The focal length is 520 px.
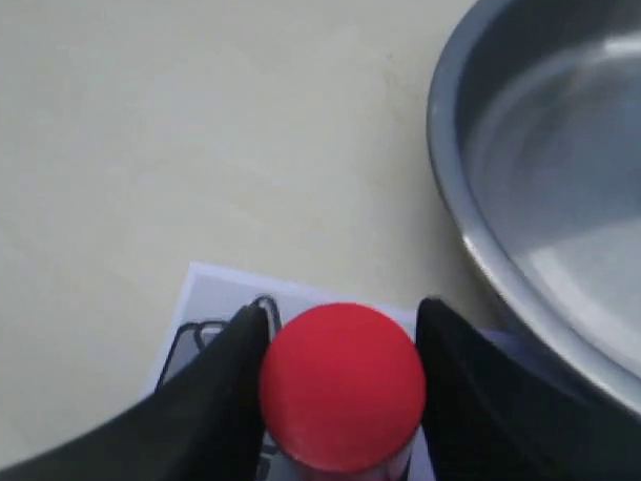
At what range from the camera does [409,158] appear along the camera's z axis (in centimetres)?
19.8

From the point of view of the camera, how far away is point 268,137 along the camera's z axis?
0.21m

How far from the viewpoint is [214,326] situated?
6.87 inches

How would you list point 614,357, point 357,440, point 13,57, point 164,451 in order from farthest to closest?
point 13,57 > point 614,357 > point 357,440 > point 164,451

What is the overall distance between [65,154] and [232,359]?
16.5 centimetres

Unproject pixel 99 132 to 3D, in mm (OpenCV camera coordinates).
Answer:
(-94, -46, 221)

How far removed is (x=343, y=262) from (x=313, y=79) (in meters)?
0.09

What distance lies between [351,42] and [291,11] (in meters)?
0.04

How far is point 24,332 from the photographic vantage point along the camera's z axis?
181 mm

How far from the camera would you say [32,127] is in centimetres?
22.6

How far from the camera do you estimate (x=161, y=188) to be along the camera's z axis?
204 mm

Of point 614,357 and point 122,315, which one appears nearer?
point 614,357

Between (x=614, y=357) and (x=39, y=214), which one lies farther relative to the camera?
(x=39, y=214)

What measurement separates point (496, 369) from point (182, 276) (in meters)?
0.13

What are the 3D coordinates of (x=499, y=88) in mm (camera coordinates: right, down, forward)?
(67, -57, 192)

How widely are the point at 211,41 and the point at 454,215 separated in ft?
0.53

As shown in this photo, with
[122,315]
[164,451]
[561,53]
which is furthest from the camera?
[561,53]

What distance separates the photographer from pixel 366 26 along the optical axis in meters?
0.23

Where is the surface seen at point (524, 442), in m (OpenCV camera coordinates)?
(0.024, 0.024, 0.062)

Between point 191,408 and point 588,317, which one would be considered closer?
point 191,408

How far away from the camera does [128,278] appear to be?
186 mm

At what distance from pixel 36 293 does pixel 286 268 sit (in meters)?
0.09

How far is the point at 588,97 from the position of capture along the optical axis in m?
0.20
